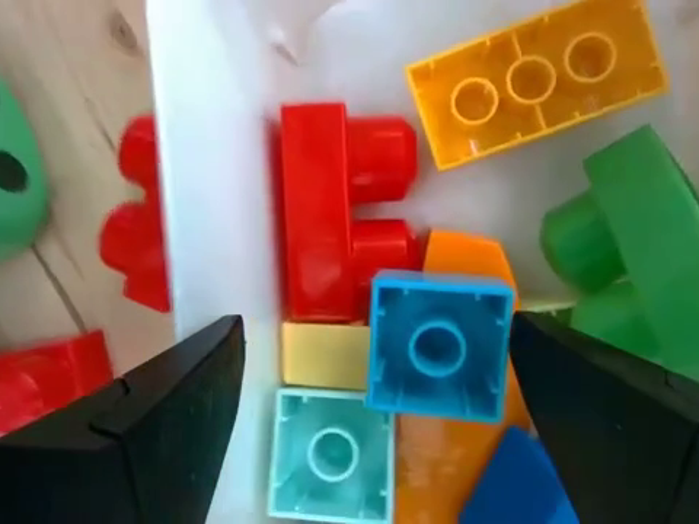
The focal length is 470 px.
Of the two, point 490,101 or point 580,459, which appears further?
point 490,101

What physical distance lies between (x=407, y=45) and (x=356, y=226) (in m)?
0.067

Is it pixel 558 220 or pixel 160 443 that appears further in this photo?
pixel 558 220

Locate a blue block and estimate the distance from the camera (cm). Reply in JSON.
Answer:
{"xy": [439, 342], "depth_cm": 11.6}

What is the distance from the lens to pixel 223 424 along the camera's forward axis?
3.55 inches

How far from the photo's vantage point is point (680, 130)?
0.149 meters

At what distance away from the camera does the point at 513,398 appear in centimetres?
12.7

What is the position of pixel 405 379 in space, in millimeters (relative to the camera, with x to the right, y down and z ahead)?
(14, 29, 118)

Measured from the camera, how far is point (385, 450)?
0.402 feet

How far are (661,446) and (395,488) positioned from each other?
78mm

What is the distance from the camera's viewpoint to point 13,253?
18.6cm

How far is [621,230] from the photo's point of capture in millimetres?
125

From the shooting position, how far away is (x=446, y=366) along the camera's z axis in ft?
0.376

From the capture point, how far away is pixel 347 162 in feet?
0.447

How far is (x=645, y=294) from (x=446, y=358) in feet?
0.174

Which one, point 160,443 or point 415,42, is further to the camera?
point 415,42

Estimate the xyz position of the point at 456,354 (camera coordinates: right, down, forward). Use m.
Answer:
(0.026, 0.022, 0.115)

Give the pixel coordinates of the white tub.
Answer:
[195, 173]
